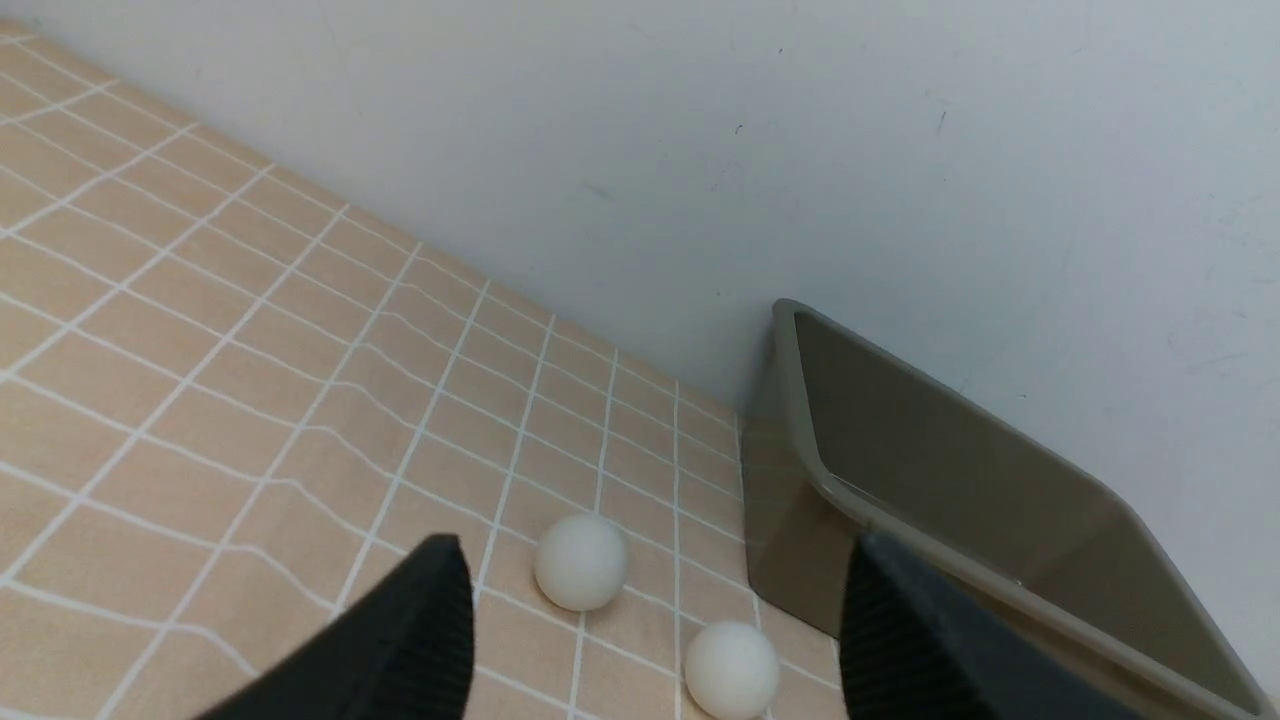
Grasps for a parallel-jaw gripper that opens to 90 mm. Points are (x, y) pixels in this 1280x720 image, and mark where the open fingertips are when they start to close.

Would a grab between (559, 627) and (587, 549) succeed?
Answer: Yes

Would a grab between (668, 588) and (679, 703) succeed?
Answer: No

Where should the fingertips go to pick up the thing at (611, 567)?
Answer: [[493, 535], [643, 597]]

